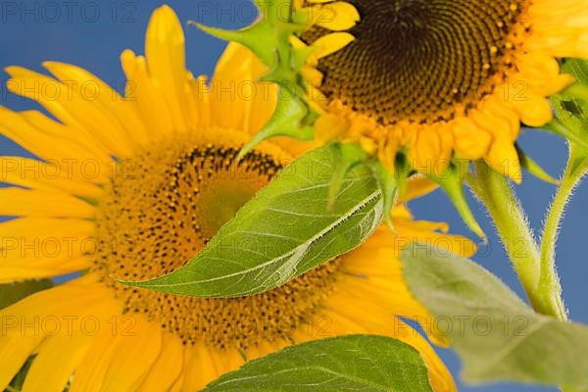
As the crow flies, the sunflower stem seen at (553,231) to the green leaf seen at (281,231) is 9.1 cm.
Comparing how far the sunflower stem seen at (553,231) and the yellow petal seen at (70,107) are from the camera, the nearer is the sunflower stem.
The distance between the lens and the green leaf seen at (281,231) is 50.0 cm.
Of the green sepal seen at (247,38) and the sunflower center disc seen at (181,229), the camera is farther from the sunflower center disc.
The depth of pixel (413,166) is 48.6 cm.
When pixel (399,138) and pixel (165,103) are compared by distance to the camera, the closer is pixel (399,138).
